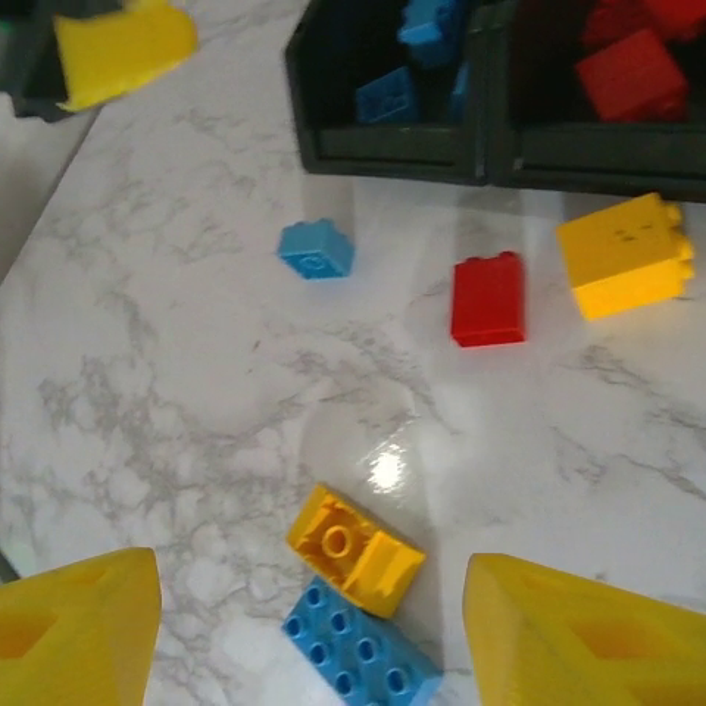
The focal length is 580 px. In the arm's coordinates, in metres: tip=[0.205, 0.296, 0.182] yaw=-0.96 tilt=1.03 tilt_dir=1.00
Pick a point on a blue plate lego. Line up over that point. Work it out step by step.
Blue plate lego: pixel (361, 661)
Where the gripper would land: (551, 630)
Offset right in the image ≈ -0.068 m
Offset up in the image ≈ -0.011 m
Image right, in the arm's axes = (cos(yaw), sin(yaw)) = (cos(-0.96), sin(-0.96)) = (0.574, -0.819)
Image up, in the arm's axes = (-sin(yaw), cos(yaw)) = (0.819, 0.574)
Move = offset right * image right + offset up * image up = -0.068 * (0.574, -0.819) + (-0.011) * (0.819, 0.574) = (-0.048, 0.049) m
Target = tip + move = (0.205, 0.296) + (-0.048, 0.049) = (0.157, 0.345) m
Distance to move = sqrt((-0.048)^2 + 0.049^2) = 0.069 m
Lined up before moving (within 0.02 m)? 0.069 >= 0.02, so no
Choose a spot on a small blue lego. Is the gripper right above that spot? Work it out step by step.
Small blue lego: pixel (316, 250)
Where the gripper would land: (551, 630)
Offset right in the image ≈ -0.080 m
Offset up in the image ≈ 0.188 m
Image right, in the arm's axes = (cos(yaw), sin(yaw)) = (cos(-0.96), sin(-0.96)) = (0.574, -0.819)
Image up, in the arm's axes = (-sin(yaw), cos(yaw)) = (0.819, 0.574)
Move = offset right * image right + offset up * image up = -0.080 * (0.574, -0.819) + 0.188 * (0.819, 0.574) = (0.108, 0.173) m
Target = tip + move = (0.205, 0.296) + (0.108, 0.173) = (0.313, 0.469) m
Distance to move = sqrt(0.108^2 + 0.173^2) = 0.204 m
Lined up (within 0.02 m)? 0.204 >= 0.02, so no
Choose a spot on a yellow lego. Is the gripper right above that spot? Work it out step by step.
Yellow lego: pixel (624, 256)
Where the gripper would land: (551, 630)
Offset right in the image ≈ 0.059 m
Offset up in the image ≈ 0.127 m
Image right, in the arm's axes = (cos(yaw), sin(yaw)) = (cos(-0.96), sin(-0.96)) = (0.574, -0.819)
Image up, in the arm's axes = (-sin(yaw), cos(yaw)) = (0.819, 0.574)
Move = offset right * image right + offset up * image up = 0.059 * (0.574, -0.819) + 0.127 * (0.819, 0.574) = (0.138, 0.025) m
Target = tip + move = (0.205, 0.296) + (0.138, 0.025) = (0.343, 0.321) m
Distance to move = sqrt(0.138^2 + 0.025^2) = 0.140 m
Lined up (within 0.02 m)? 0.140 >= 0.02, so no
